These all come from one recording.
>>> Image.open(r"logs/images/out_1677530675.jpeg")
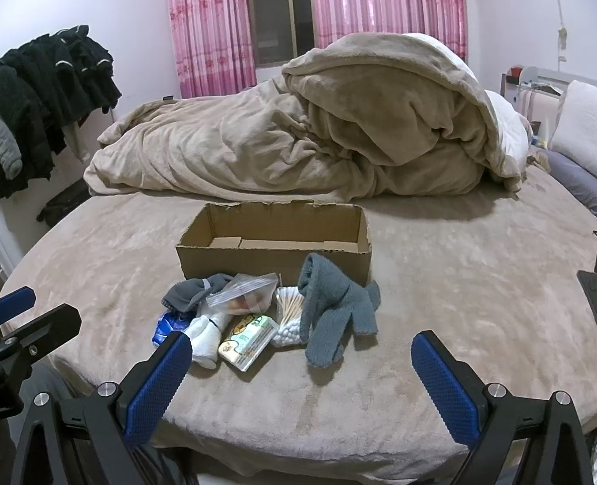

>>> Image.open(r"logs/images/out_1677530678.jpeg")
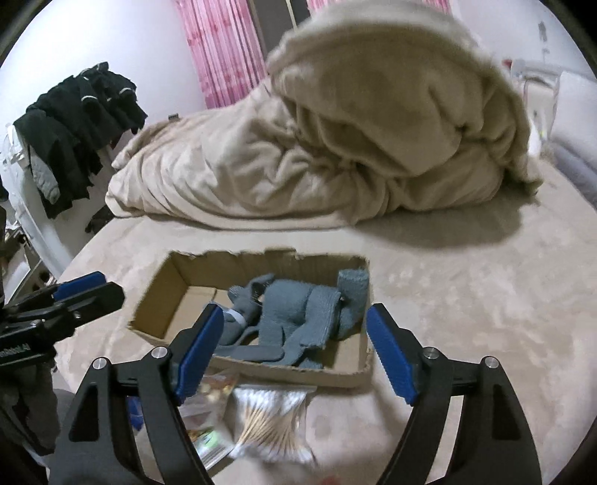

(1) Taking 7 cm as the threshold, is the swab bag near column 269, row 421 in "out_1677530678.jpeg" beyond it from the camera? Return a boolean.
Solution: True
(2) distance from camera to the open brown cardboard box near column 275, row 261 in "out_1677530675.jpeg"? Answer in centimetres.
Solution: 32.9 cm.
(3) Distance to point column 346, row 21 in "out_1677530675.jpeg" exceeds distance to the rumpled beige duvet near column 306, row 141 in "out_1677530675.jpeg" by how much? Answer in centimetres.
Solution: 145.0 cm.
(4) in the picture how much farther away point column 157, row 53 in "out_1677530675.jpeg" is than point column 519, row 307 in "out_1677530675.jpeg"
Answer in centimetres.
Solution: 182.2 cm.
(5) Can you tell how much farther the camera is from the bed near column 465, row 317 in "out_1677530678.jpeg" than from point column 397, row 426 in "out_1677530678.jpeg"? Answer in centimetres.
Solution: 6.0 cm.
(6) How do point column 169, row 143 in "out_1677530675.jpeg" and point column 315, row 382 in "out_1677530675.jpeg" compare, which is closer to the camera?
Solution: Point column 315, row 382 in "out_1677530675.jpeg".
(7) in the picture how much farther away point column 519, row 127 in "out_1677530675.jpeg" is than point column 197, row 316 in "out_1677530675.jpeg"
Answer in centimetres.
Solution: 33.3 cm.
